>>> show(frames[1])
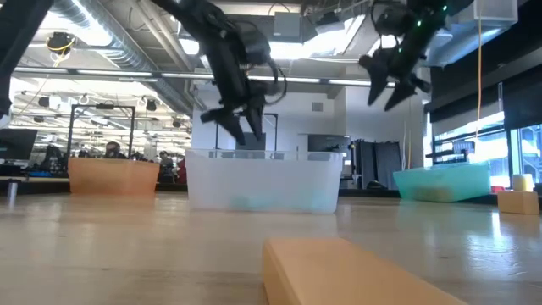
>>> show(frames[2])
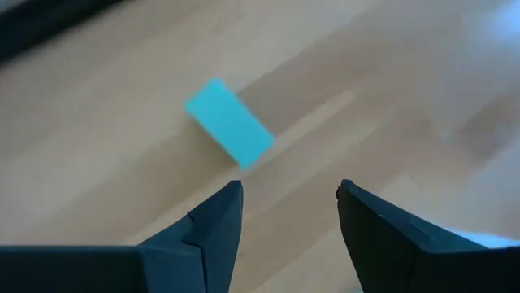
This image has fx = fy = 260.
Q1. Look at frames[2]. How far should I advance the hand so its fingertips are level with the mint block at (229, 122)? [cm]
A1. Close to 8.7 cm.

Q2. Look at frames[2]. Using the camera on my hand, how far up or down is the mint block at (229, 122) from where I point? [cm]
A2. 0.9 cm up in the tool frame.

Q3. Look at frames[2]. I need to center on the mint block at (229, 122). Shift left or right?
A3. For the mint block at (229, 122), it's left.

